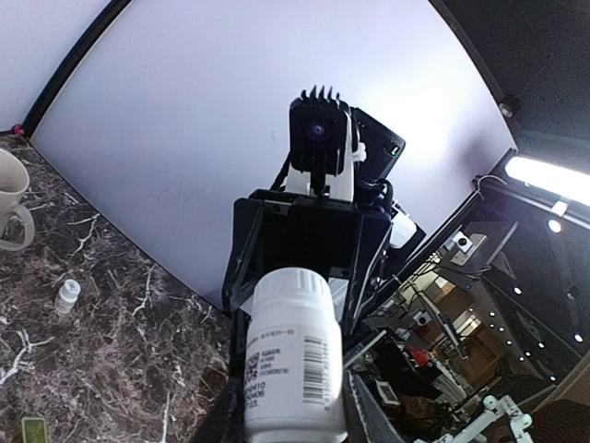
**The point at (203,170) is it farther from camera than the point at (62,236)? Return a boolean.**
true

**The point at (463,268) is it farther from camera than the point at (123,305)? Return a boolean.**
true

**The point at (201,419) is it farther from camera than the point at (230,223)? Return a boolean.**
false

